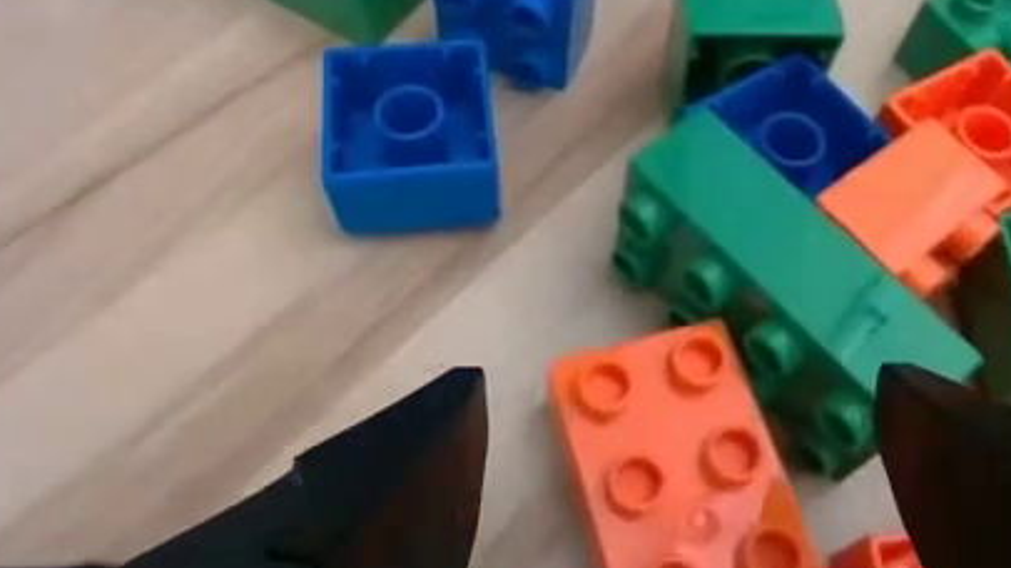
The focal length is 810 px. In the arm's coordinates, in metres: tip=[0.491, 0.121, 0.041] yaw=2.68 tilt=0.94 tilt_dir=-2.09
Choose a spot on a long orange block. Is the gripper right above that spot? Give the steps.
Long orange block: at (693, 506)
Where the gripper would land: (666, 446)
Error right in the picture ≈ 0.004 m
Error up in the picture ≈ -0.009 m
Picture right, in the arm's axes = (cos(yaw), sin(yaw)) = (cos(2.68), sin(2.68)) = (-0.895, 0.445)
Picture up, in the arm's axes = (-sin(yaw), cos(yaw)) = (-0.445, -0.895)
Move = error right × picture right + error up × picture up = 0.004 × (-0.895, 0.445) + (-0.009) × (-0.445, -0.895) = (0.000, 0.010) m
Target = tip + move = (0.491, 0.121) + (0.000, 0.010) = (0.491, 0.131) m
Distance to move = √(0.000² + 0.010²) = 0.010 m
Lined up (within 0.02 m)? 0.010 < 0.02, so yes
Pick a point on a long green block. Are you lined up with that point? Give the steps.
Long green block: at (788, 307)
Where the gripper would land: (666, 446)
Error right in the picture ≈ 0.019 m
Error up in the picture ≈ 0.020 m
Picture right, in the arm's axes = (cos(yaw), sin(yaw)) = (cos(2.68), sin(2.68)) = (-0.895, 0.445)
Picture up, in the arm's axes = (-sin(yaw), cos(yaw)) = (-0.445, -0.895)
Move = error right × picture right + error up × picture up = 0.019 × (-0.895, 0.445) + 0.020 × (-0.445, -0.895) = (-0.026, -0.009) m
Target = tip + move = (0.491, 0.121) + (-0.026, -0.009) = (0.465, 0.112) m
Distance to move = √((-0.026)² + (-0.009)²) = 0.028 m
Lined up (within 0.02 m)? 0.028 ≥ 0.02, so no
